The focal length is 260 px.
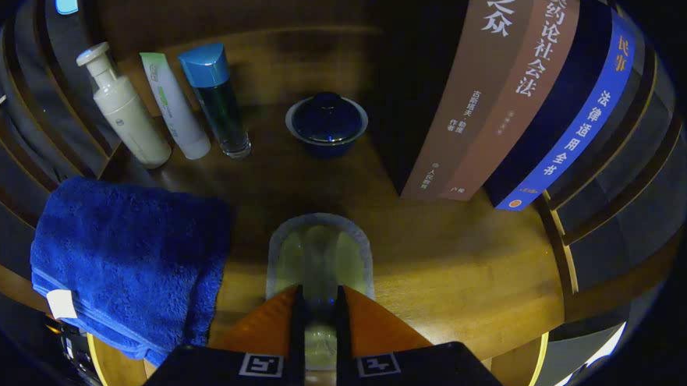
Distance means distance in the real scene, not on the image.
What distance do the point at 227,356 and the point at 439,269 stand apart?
182 mm

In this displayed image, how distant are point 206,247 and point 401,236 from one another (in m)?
0.157

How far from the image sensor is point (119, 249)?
0.123m

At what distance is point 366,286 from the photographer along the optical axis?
16.3cm

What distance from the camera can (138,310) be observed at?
4.17 inches

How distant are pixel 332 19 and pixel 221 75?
13.7 cm

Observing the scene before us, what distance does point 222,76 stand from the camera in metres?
0.161

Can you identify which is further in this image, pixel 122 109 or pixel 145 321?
pixel 122 109

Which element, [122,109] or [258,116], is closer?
[122,109]

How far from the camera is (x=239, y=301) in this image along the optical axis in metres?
0.171

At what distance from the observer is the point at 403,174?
0.726 feet

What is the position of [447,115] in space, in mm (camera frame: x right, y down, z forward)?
(66, -54, 144)

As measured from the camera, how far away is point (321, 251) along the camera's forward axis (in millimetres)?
160

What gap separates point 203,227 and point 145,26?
272 millimetres

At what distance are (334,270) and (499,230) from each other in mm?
177

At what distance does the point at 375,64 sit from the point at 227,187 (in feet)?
0.737

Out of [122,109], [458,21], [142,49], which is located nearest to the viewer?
[458,21]

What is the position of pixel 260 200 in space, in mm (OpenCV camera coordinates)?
(-77, 9, 227)

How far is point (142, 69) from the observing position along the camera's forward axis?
8.24 inches

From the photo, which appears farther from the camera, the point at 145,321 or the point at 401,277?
the point at 401,277

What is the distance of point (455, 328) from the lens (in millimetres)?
167

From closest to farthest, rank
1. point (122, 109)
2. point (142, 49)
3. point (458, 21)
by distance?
point (458, 21)
point (122, 109)
point (142, 49)

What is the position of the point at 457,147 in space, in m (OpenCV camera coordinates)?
(0.083, -0.036, 0.169)
